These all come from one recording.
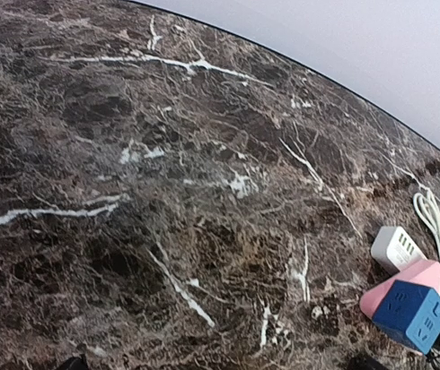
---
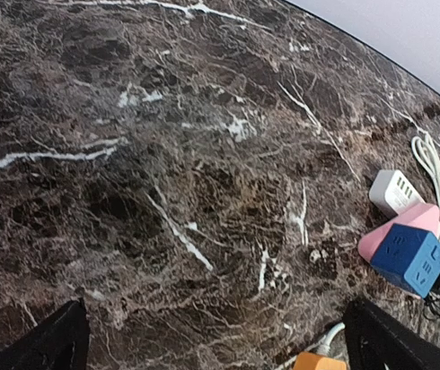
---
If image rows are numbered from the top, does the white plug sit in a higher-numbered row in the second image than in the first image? no
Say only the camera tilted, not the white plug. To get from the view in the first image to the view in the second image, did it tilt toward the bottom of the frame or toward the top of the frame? toward the bottom of the frame
